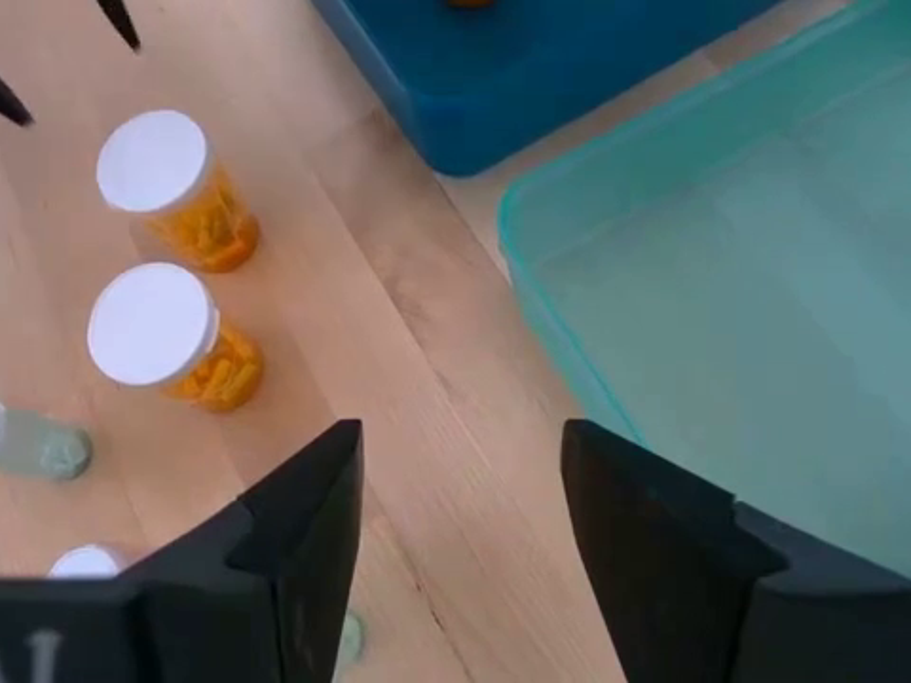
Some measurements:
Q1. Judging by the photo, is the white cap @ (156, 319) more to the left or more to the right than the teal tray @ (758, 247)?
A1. left

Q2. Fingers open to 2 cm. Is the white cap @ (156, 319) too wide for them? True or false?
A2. True.

